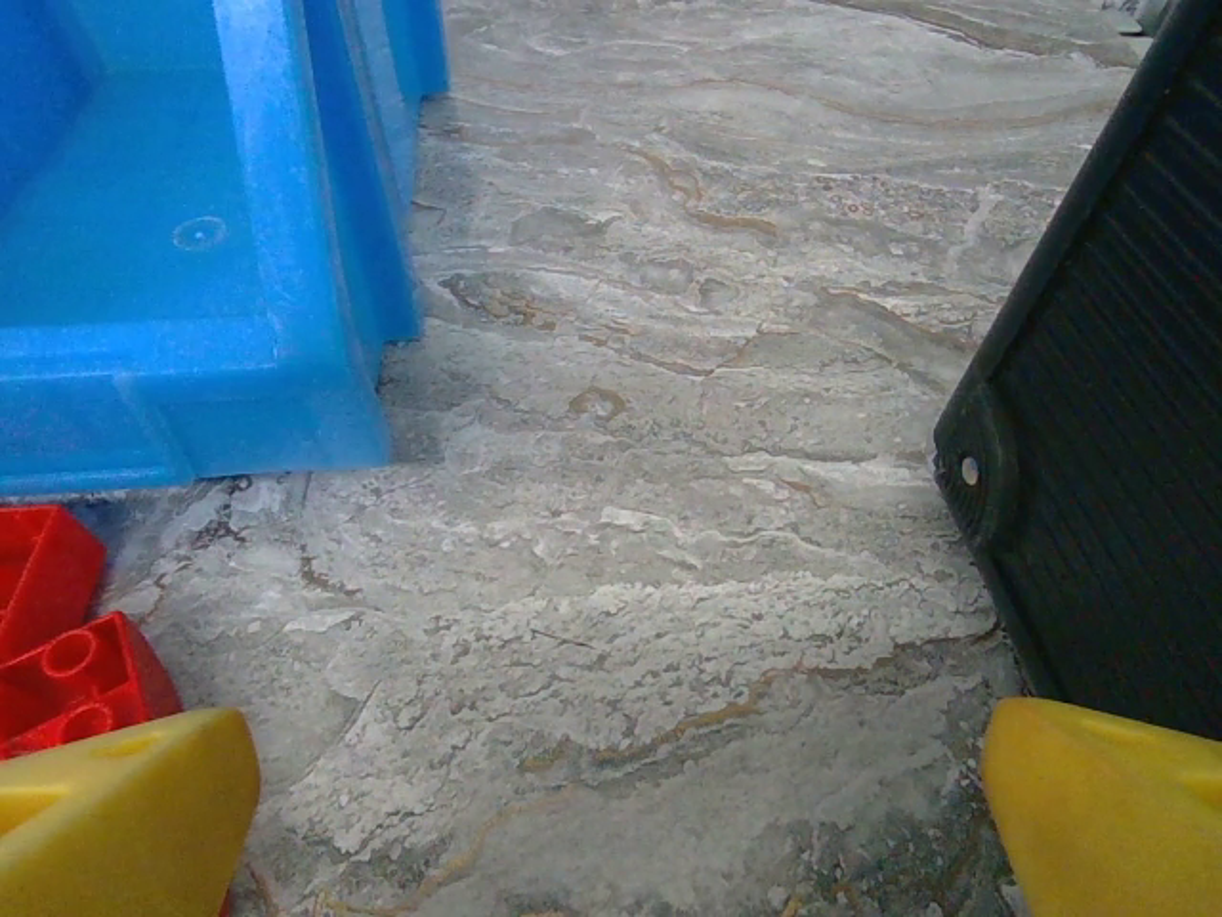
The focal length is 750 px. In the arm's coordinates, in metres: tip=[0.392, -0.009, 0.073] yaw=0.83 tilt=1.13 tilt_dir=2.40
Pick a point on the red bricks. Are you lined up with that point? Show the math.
Red bricks: at (56, 661)
Where the gripper would land, going straight down: (619, 845)
Error right in the picture ~ -0.103 m
Error up in the picture ~ 0.027 m
Picture right, in the arm's axes = (cos(yaw), sin(yaw)) = (cos(0.83), sin(0.83)) = (0.675, 0.738)
Picture up, in the arm's axes = (-sin(yaw), cos(yaw)) = (-0.738, 0.675)
Move = error right * picture right + error up * picture up = -0.103 * (0.675, 0.738) + 0.027 * (-0.738, 0.675) = (-0.089, -0.058) m
Goal = tip + move = (0.392, -0.009) + (-0.089, -0.058) = (0.303, -0.067) m
Length of the move = sqrt((-0.089)**2 + (-0.058)**2) = 0.106 m
Lined up (within 0.02 m)? 0.106 >= 0.02, so no
